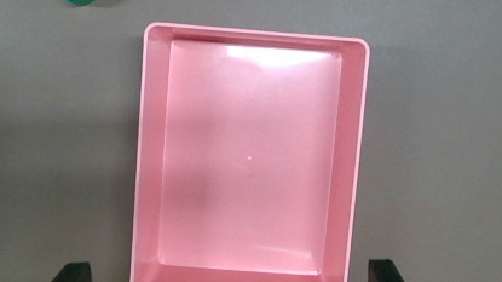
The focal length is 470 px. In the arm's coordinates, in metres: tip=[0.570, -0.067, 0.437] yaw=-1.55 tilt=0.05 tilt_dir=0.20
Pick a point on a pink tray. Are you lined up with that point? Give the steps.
Pink tray: at (252, 114)
Going straight down, the gripper lands at: (253, 121)
Error right in the image ≈ -0.002 m
Error up in the image ≈ 0.008 m
Image right, in the arm's axes = (cos(yaw), sin(yaw)) = (cos(-1.55), sin(-1.55)) = (0.021, -1.000)
Image up, in the arm's axes = (-sin(yaw), cos(yaw)) = (1.000, 0.021)
Move = error right × image right + error up × image up = -0.002 × (0.021, -1.000) + 0.008 × (1.000, 0.021) = (0.008, 0.002) m
Target = tip + move = (0.570, -0.067) + (0.008, 0.002) = (0.578, -0.065) m
Distance to move = √(0.008² + 0.002²) = 0.008 m
Lined up (within 0.02 m)? 0.008 < 0.02, so yes
